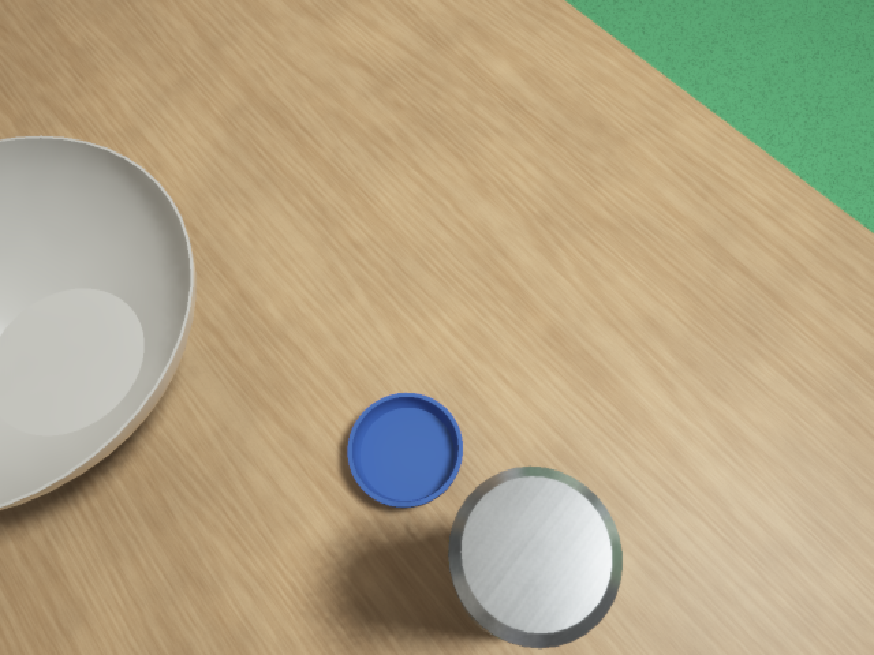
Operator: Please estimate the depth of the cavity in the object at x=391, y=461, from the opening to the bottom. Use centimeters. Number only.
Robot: 1.1
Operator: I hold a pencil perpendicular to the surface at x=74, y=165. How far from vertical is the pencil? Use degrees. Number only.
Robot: 65
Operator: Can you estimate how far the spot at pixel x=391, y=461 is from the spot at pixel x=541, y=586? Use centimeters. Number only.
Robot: 15.8
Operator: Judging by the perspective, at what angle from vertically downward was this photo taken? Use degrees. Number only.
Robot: 24
